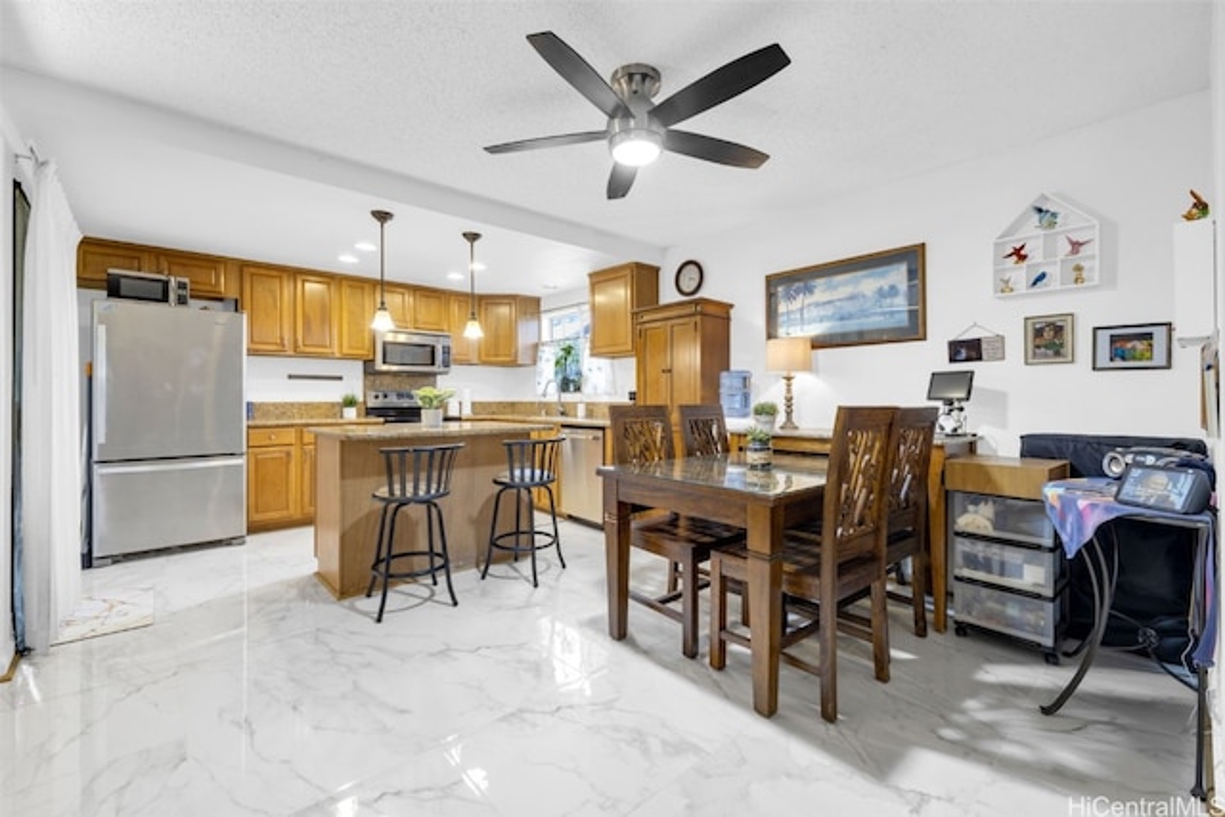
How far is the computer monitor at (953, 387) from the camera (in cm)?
301.8
